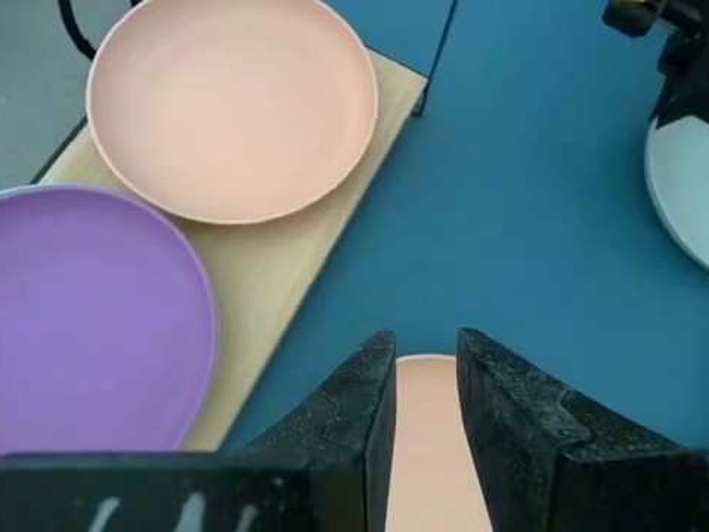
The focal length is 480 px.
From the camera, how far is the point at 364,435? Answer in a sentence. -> The range from the camera to the point at 364,435 is 2.4 inches.
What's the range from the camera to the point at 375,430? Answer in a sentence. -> The point at 375,430 appears at a camera distance of 2.5 inches.
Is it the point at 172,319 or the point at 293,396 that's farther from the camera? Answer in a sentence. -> Of the point at 172,319 and the point at 293,396, the one sitting further away is the point at 293,396.
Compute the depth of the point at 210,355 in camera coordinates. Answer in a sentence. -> The picture puts the point at 210,355 at a depth of 11.4 inches.
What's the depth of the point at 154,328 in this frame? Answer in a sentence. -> From where the picture was taken, the point at 154,328 is about 12.0 inches away.
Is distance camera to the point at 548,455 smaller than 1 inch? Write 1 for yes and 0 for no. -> 0
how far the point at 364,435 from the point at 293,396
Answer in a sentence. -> The real-world distance between the point at 364,435 and the point at 293,396 is approximately 11.9 inches.
